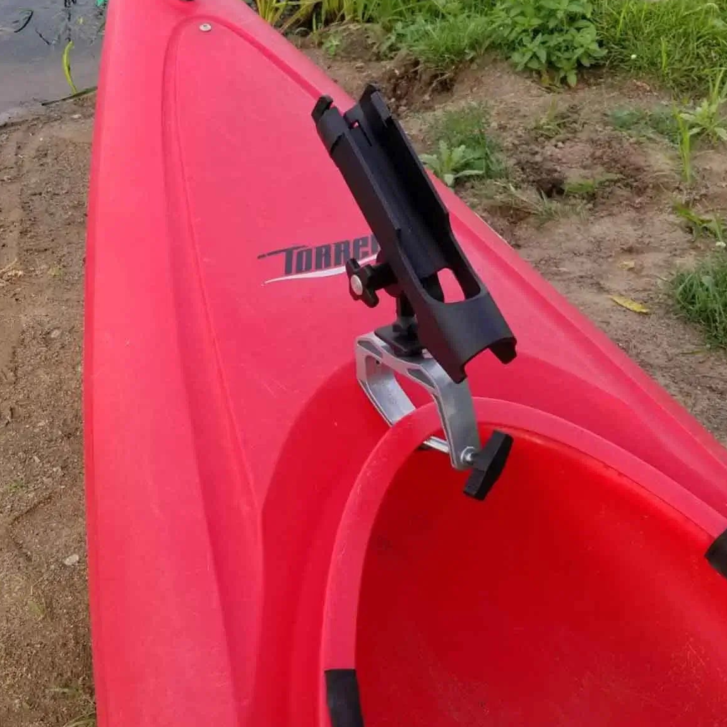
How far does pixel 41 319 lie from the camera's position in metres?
2.29

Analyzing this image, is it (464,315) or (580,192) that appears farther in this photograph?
(580,192)

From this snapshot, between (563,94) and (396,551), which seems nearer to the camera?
(396,551)

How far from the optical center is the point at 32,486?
1873 mm

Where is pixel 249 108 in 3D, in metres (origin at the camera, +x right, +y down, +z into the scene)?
(-0.27, -0.61, 1.90)

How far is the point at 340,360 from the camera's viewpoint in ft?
4.43

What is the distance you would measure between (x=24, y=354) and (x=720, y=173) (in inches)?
85.9

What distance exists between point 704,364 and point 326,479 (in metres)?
1.28

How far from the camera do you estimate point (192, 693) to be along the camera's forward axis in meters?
1.02

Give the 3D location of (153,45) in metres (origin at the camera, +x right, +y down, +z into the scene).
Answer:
(-0.54, -0.81, 2.03)

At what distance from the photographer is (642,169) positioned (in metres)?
2.64

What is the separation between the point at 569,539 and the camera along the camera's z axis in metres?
1.21

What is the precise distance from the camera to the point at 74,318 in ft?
7.53

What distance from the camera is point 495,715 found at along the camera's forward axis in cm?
128

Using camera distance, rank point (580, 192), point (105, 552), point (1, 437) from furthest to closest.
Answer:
point (580, 192)
point (1, 437)
point (105, 552)

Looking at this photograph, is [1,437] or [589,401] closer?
[589,401]

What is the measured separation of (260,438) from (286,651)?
329 mm

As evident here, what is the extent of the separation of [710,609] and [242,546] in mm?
633

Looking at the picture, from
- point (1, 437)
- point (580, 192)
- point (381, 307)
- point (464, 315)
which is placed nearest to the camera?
point (464, 315)

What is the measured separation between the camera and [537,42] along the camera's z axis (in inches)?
121

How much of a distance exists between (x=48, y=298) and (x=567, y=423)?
1742mm

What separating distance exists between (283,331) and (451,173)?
55.2 inches

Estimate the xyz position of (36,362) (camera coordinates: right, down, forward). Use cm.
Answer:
(-88, 0, 216)
